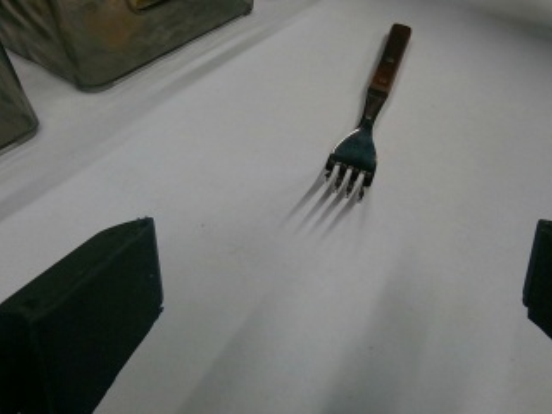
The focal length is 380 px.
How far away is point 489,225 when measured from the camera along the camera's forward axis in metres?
0.17

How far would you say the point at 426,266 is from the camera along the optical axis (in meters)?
0.15

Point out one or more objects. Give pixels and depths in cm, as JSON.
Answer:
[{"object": "fork", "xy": [368, 130], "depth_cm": 19.9}]

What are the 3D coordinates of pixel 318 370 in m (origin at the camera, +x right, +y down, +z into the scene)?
(0.014, 0.055, 0.125)

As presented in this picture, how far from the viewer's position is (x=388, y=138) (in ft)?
0.67

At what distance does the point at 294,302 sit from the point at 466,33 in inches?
11.59

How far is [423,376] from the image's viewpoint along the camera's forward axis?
0.12 m

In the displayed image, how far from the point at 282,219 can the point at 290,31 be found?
0.17 metres

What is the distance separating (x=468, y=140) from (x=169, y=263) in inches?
7.02

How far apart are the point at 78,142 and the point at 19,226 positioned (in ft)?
0.16

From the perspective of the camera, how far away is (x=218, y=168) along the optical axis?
0.589ft

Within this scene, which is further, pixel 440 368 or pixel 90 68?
pixel 90 68

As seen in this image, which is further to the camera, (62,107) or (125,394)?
(62,107)

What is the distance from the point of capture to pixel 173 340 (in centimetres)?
12.8

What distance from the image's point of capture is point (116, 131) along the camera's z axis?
7.44 inches

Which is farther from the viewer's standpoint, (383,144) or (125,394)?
(383,144)

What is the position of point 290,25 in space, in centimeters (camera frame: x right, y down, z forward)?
(1.1, -13.6, 28.0)

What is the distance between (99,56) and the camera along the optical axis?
195mm
